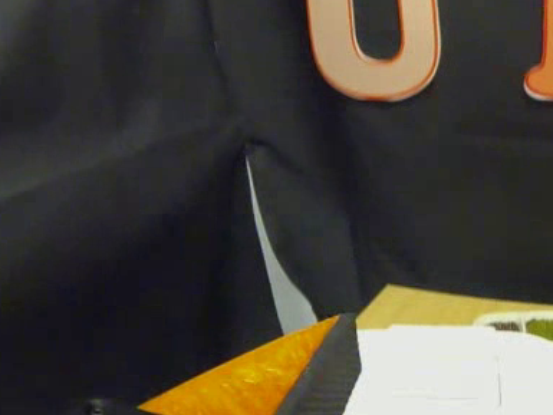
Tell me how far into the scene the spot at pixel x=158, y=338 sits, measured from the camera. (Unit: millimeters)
Around 923 mm
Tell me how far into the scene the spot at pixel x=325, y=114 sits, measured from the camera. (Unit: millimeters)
Around 938 mm
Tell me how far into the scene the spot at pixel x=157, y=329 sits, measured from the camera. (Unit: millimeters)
Around 921 mm
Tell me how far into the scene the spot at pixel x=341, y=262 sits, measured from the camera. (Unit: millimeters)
Around 1148 mm
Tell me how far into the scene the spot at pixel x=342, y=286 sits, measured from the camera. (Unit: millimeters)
Around 1170 mm
